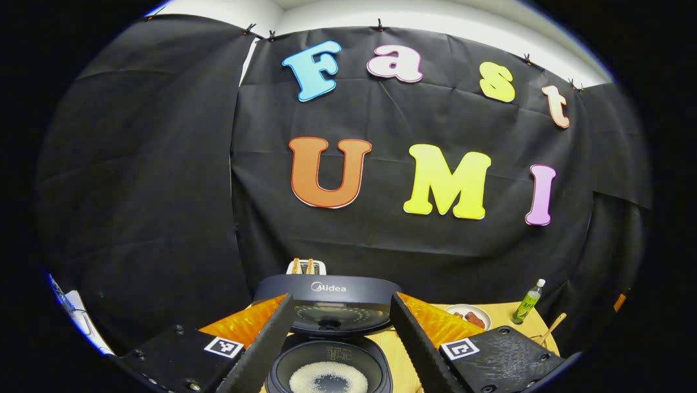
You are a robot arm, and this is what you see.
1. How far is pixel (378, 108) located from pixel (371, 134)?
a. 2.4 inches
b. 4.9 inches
b.
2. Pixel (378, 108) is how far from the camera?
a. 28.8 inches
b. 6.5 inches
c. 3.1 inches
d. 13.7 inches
a.
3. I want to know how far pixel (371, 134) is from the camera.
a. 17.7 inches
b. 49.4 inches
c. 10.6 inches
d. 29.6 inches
d.
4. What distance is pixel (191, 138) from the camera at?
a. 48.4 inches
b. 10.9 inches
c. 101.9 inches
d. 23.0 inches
d.
